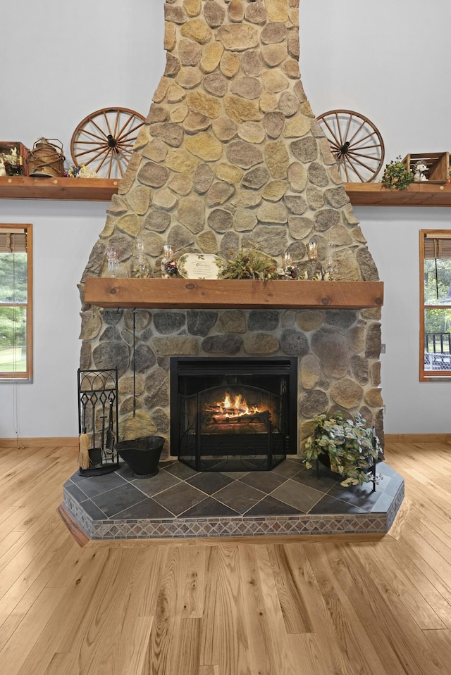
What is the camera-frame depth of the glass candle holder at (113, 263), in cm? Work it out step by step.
Opposite edges: (112, 245), (111, 277)
Physical size across the view: about 21.8 cm
Size in the image = sqrt((112 - 111)^2 + (277 - 245)^2) = 32 px
Focal length: about 340 px
Depth = focal length * physical size / size in the image = 340 * 21.8 / 32 = 231.6 cm
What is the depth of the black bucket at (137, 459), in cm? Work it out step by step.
Opposite edges: (115, 446), (163, 446)
Physical size across the view: about 32.1 cm
Size in the image = 163 - 115 = 48 px
Depth = focal length * physical size / size in the image = 340 * 32.1 / 48 = 227.4 cm
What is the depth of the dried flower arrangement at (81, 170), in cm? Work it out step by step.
Opposite edges: (64, 174), (97, 174)
Physical size across the view: about 28.7 cm
Size in the image = 97 - 64 = 33 px
Depth = focal length * physical size / size in the image = 340 * 28.7 / 33 = 295.7 cm
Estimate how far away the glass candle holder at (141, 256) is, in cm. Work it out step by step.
Opposite edges: (140, 238), (140, 278)
Physical size across the view: about 28.0 cm
Size in the image = 278 - 238 = 40 px
Depth = focal length * physical size / size in the image = 340 * 28.0 / 40 = 238.0 cm
